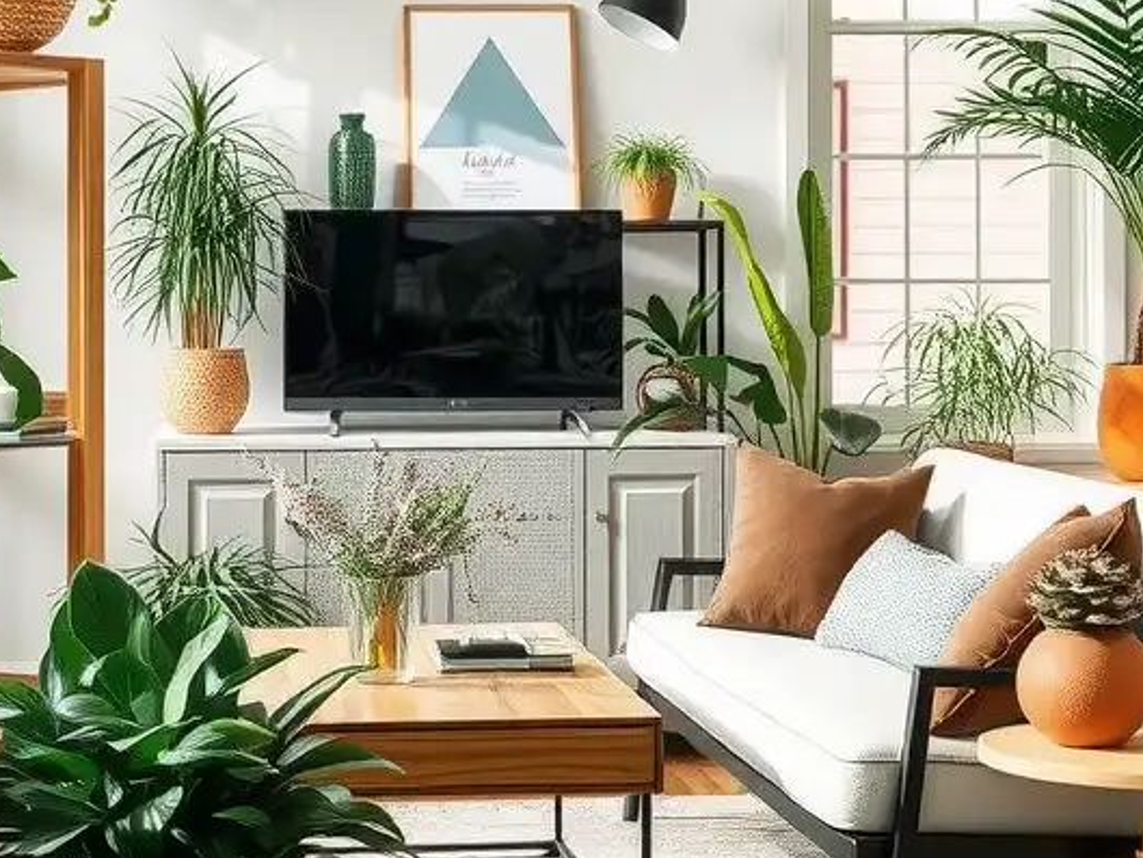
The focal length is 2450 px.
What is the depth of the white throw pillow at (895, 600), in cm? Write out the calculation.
Opposite edges: (816, 641), (997, 566)
Actual size: about 36.0 cm
Apparent size = sqrt((997 - 816)^2 + (641 - 566)^2) = 196 px
Distance = focal length * actual size / apparent size = 2450 * 36.0 / 196 = 450.0 cm
